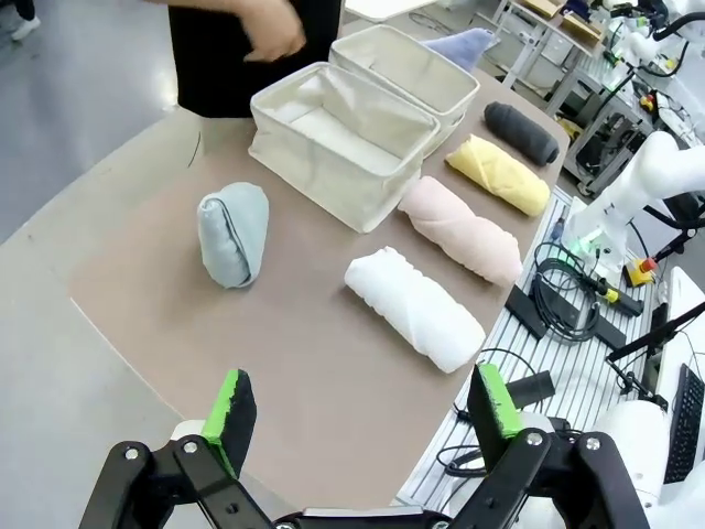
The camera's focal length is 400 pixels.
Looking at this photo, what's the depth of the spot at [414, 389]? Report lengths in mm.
Approximately 570mm.

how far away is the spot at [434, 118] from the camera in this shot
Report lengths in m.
Approximately 0.675m.

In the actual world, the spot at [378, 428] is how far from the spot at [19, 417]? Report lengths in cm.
Approximately 140.2cm.

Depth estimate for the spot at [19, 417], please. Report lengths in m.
Approximately 1.035m.

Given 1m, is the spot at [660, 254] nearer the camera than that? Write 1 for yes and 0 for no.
0

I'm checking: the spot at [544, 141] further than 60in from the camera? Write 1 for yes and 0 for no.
0

